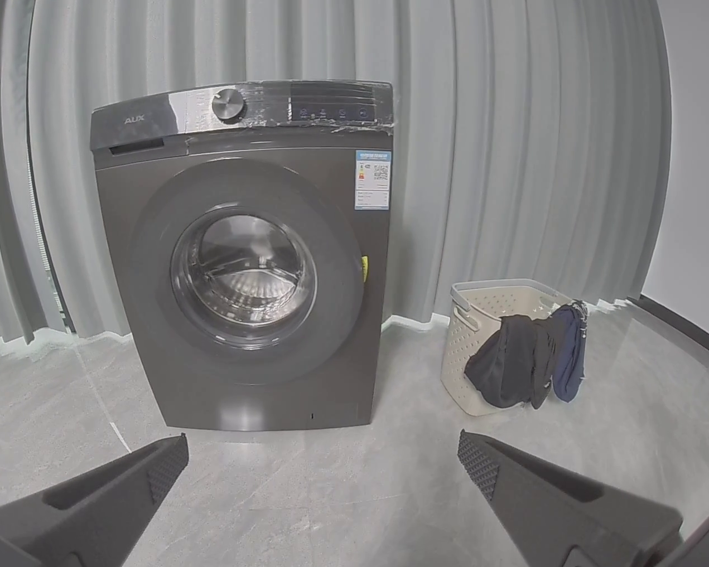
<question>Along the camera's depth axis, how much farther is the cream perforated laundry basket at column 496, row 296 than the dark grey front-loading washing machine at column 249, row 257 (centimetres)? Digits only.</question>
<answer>35.3</answer>
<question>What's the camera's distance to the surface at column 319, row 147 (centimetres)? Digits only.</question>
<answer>48.8</answer>
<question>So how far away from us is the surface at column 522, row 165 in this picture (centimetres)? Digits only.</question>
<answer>119.1</answer>
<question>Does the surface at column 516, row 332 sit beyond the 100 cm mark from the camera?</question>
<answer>No</answer>
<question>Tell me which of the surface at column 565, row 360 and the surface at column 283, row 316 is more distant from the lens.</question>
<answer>surface at column 565, row 360</answer>
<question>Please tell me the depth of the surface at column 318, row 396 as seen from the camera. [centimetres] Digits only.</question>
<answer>69.5</answer>
